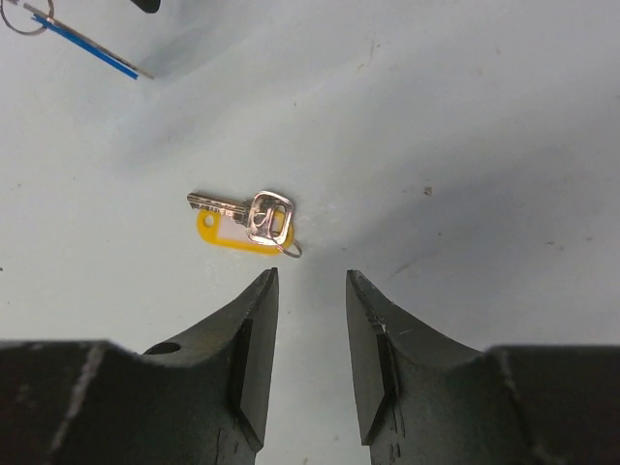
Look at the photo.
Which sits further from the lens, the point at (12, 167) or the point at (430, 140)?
point at (12, 167)

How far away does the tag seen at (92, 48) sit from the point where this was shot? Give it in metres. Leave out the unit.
0.192

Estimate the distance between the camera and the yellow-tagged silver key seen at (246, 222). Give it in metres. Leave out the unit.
0.185

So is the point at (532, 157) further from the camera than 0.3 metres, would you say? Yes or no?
no

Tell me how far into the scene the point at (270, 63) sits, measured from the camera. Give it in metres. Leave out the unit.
0.186

